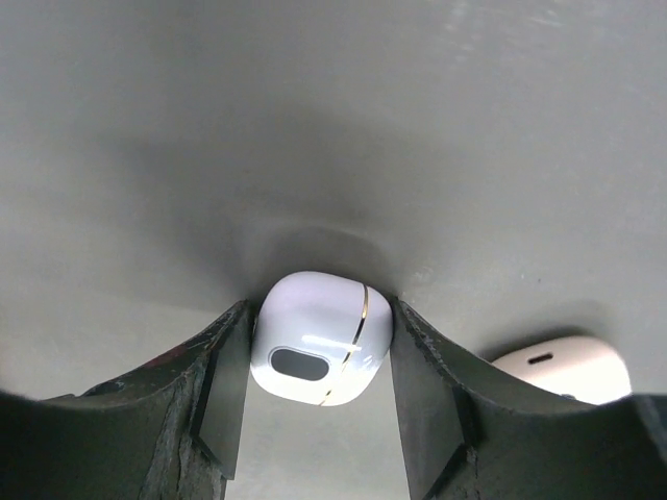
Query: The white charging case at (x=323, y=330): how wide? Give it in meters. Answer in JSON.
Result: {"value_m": 0.044}
